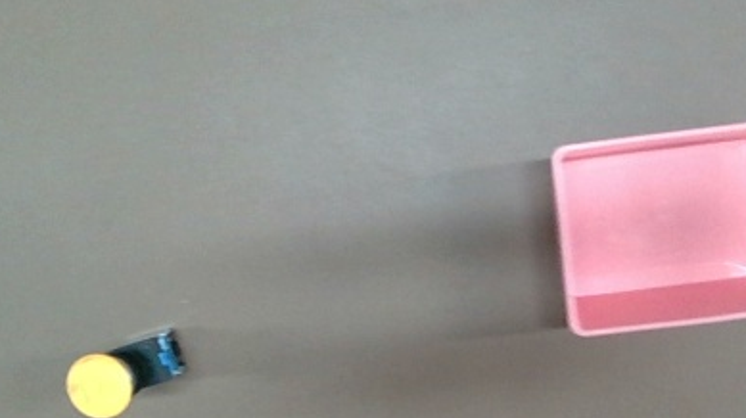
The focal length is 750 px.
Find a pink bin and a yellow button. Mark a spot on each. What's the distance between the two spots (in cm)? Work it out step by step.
Pink bin: at (685, 225), depth ≈ 48.3 cm
Yellow button: at (98, 378), depth ≈ 42.9 cm
Difference across the image ≈ 37.1 cm
Depth difference = 48.3 - 42.9 = 5.4 cm
Total distance = √(difference across the image² + depth difference²) = √(37.1² + 5.4²) = 37.5 cm
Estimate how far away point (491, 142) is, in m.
0.480
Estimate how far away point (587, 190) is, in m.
0.482
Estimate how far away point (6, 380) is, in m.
0.512
